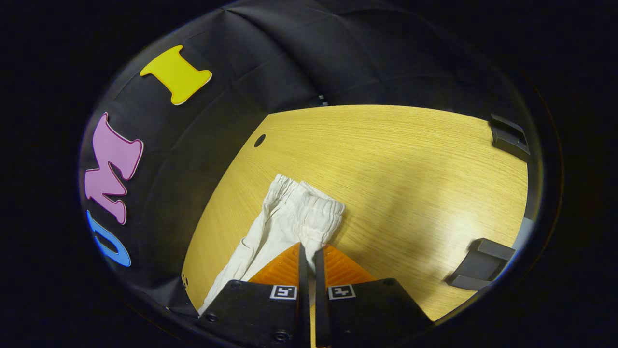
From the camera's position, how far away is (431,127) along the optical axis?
15.4 cm

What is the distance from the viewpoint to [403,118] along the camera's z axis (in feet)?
0.632

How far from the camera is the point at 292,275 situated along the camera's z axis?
0.267 feet

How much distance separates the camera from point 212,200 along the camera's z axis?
0.487 m

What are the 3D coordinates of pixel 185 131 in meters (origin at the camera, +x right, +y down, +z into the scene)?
(-0.404, -0.173, 0.358)

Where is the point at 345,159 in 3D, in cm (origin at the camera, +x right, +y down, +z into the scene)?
(5.3, -3.1, 22.2)

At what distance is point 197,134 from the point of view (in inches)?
15.65

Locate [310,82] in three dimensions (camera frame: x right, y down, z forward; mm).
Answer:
(1, -483, 569)

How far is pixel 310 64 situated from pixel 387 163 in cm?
61.0

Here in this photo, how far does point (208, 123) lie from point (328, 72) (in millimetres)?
510

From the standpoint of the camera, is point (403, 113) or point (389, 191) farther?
point (403, 113)

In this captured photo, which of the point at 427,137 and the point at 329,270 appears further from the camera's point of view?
the point at 427,137

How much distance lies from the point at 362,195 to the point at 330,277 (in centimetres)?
12.1

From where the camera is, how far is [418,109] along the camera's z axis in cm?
17.6

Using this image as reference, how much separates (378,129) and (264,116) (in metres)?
0.504

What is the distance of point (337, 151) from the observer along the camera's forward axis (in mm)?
241

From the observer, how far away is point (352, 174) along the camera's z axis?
0.664 feet

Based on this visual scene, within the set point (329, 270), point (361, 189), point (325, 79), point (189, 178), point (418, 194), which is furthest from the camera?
point (325, 79)

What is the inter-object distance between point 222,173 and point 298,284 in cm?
56.6

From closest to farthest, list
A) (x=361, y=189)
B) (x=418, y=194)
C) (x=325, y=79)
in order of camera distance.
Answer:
1. (x=418, y=194)
2. (x=361, y=189)
3. (x=325, y=79)

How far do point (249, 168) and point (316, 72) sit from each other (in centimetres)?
52.7

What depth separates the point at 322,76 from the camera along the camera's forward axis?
523 millimetres

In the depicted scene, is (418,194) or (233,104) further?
(233,104)
